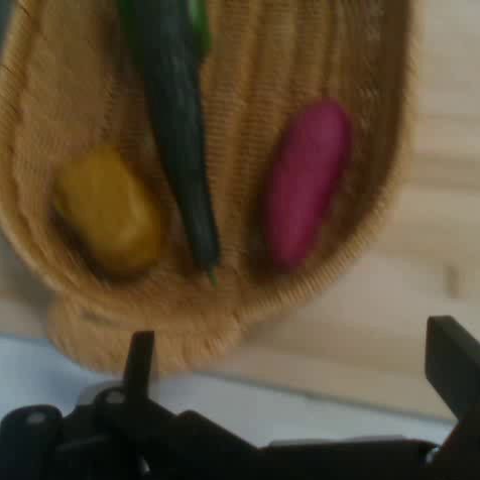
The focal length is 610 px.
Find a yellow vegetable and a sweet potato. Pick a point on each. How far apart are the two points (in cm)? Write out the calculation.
Yellow vegetable: at (108, 211), depth ~ 37.5 cm
Sweet potato: at (307, 182), depth ~ 36.1 cm
Gap in the image plane ~ 12.0 cm
Depth gap = 37.5 - 36.1 = 1.4 cm
Distance = sqrt(gap in the image plane**2 + depth gap**2) = sqrt(12.0**2 + 1.4**2) = 12.1 cm
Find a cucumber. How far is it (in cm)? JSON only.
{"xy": [176, 121], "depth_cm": 36.1}
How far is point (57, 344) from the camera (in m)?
0.36
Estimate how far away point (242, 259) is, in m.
0.40
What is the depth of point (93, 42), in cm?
46.3
